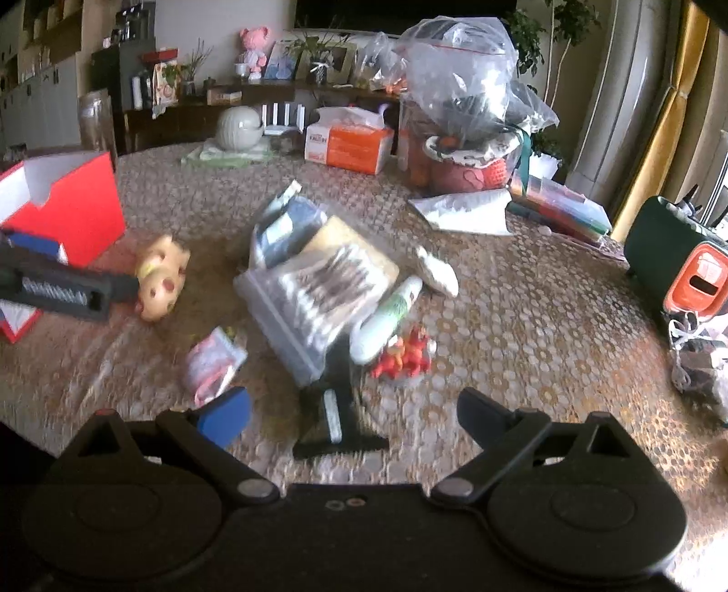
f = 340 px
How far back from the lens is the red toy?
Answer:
Its depth is about 23.0cm.
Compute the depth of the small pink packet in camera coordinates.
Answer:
About 20.8cm from the camera.
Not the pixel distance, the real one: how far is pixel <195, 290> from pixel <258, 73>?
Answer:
That's roughly 209.3cm.
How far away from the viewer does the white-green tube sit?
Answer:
24.3cm from the camera.
